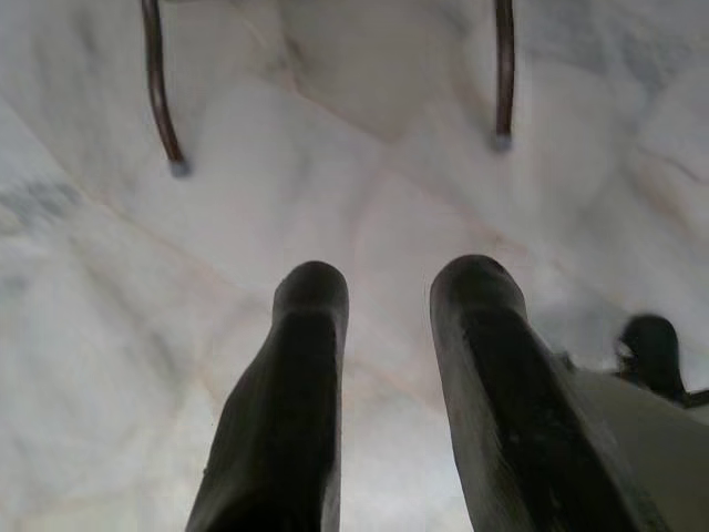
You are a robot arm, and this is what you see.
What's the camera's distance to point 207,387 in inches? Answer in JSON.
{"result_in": 25.2}
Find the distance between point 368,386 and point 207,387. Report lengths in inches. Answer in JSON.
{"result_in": 9.1}
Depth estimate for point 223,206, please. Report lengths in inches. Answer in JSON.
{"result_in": 25.3}
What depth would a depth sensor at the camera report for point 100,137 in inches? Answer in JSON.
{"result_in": 26.4}
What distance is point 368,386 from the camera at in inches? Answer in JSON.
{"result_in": 24.1}
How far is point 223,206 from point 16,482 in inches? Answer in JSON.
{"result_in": 20.6}
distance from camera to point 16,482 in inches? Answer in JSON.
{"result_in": 26.3}
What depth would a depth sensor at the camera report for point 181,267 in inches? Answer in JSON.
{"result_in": 25.5}
